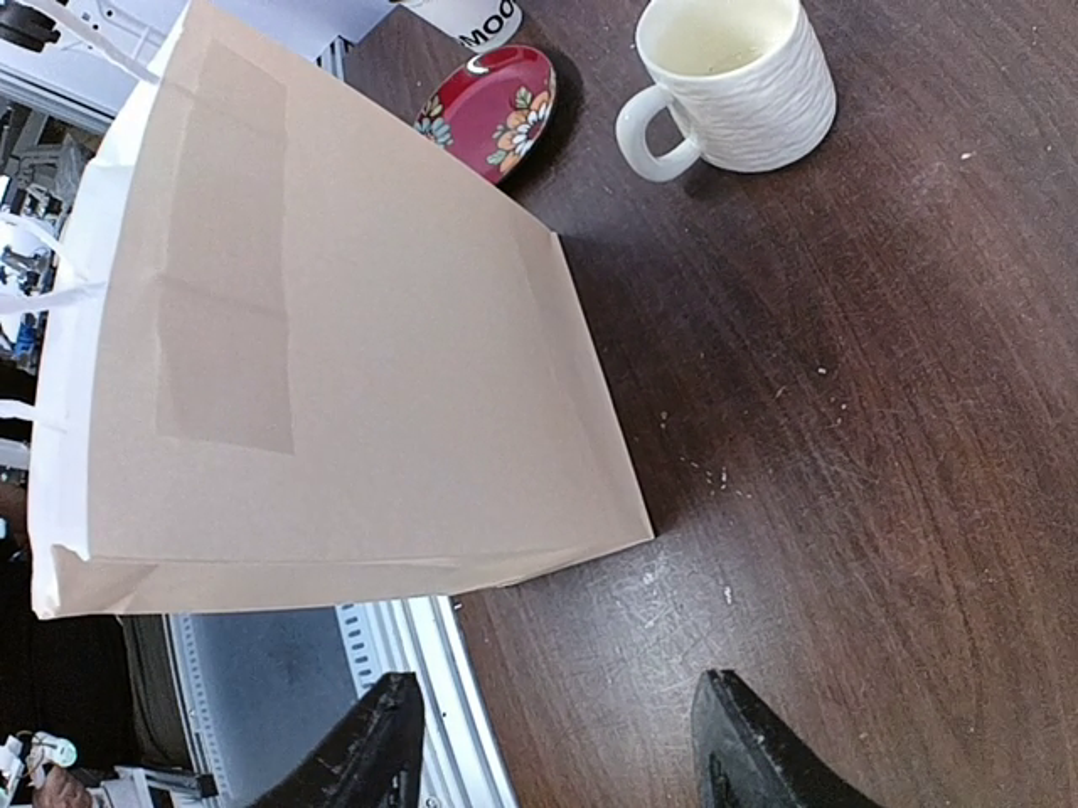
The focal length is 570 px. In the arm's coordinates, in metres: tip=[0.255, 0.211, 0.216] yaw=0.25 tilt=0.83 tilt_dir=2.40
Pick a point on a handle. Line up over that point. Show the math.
Handle: at (649, 101)
Spot straight below the gripper: (769, 591)
Gap right in the picture ~ -0.015 m
Gap up in the picture ~ 0.245 m
Picture right, in the arm's axes = (cos(yaw), sin(yaw)) = (cos(0.25), sin(0.25)) = (0.969, 0.247)
Picture up, in the arm's axes = (-sin(yaw), cos(yaw)) = (-0.247, 0.969)
Move = gap right * picture right + gap up * picture up = -0.015 * (0.969, 0.247) + 0.245 * (-0.247, 0.969) = (-0.075, 0.234) m
Target = tip + move = (0.255, 0.211) + (-0.075, 0.234) = (0.180, 0.445) m
Distance to move = sqrt((-0.075)**2 + 0.234**2) = 0.246 m
Lined up before moving (within 0.02 m)? 0.246 >= 0.02, so no
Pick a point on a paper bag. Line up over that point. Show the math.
Paper bag: at (324, 391)
Spot straight below the gripper: (769, 591)
Gap right in the picture ~ -0.076 m
Gap up in the picture ~ 0.071 m
Picture right, in the arm's axes = (cos(yaw), sin(yaw)) = (cos(0.25), sin(0.25)) = (0.969, 0.247)
Picture up, in the arm's axes = (-sin(yaw), cos(yaw)) = (-0.247, 0.969)
Move = gap right * picture right + gap up * picture up = -0.076 * (0.969, 0.247) + 0.071 * (-0.247, 0.969) = (-0.091, 0.050) m
Target = tip + move = (0.255, 0.211) + (-0.091, 0.050) = (0.164, 0.261) m
Distance to move = sqrt((-0.091)**2 + 0.050**2) = 0.104 m
Lined up before moving (within 0.02 m)? 0.104 >= 0.02, so no
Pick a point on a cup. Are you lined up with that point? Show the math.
Cup: at (738, 71)
Spot straight below the gripper: (769, 591)
Gap right in the picture ~ 0.036 m (measured in the arm's xy plane; from this camera angle, the point appears left of the landing spot)
Gap up in the picture ~ 0.234 m
Picture right, in the arm's axes = (cos(yaw), sin(yaw)) = (cos(0.25), sin(0.25)) = (0.969, 0.247)
Picture up, in the arm's axes = (-sin(yaw), cos(yaw)) = (-0.247, 0.969)
Move = gap right * picture right + gap up * picture up = 0.036 * (0.969, 0.247) + 0.234 * (-0.247, 0.969) = (-0.023, 0.236) m
Target = tip + move = (0.255, 0.211) + (-0.023, 0.236) = (0.232, 0.447) m
Distance to move = sqrt((-0.023)**2 + 0.236**2) = 0.237 m
Lined up (within 0.02 m)? 0.237 >= 0.02, so no
